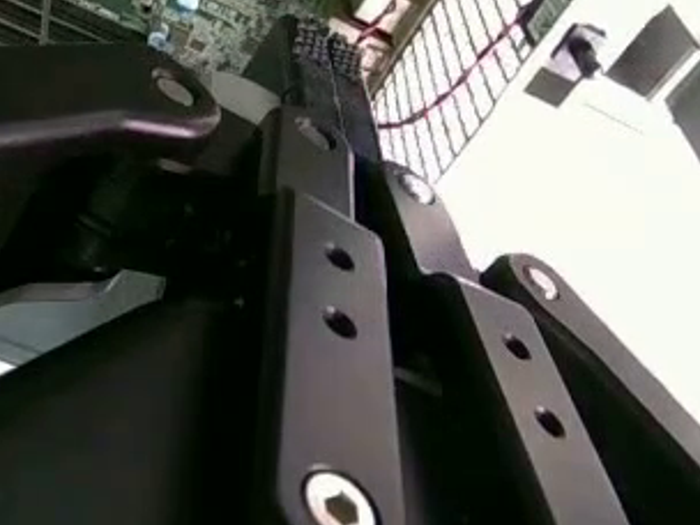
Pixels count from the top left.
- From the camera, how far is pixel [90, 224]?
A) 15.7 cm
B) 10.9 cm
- B)
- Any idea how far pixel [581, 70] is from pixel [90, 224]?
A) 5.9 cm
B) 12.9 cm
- B)
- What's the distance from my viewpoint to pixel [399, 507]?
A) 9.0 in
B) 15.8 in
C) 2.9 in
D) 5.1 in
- C)
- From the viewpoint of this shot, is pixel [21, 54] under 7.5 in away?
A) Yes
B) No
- A)
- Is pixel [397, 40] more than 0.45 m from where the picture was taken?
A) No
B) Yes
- A)
